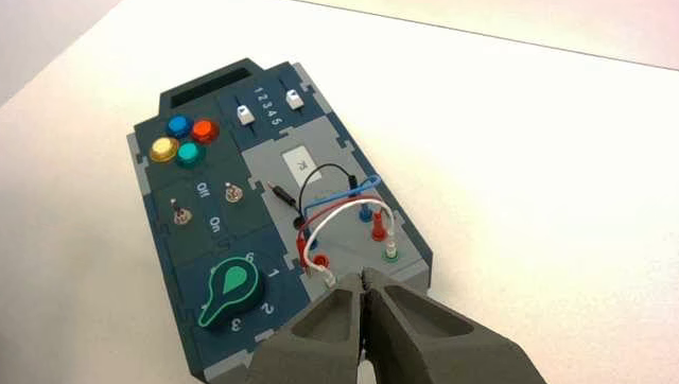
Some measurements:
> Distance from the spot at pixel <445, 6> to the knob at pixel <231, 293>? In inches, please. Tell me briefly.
Around 19.1 inches, point to point.
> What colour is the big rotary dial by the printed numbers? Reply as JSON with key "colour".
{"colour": "green"}
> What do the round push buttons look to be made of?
Shiny plastic
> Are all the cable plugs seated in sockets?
No, the black plug is lying loose on the panel.
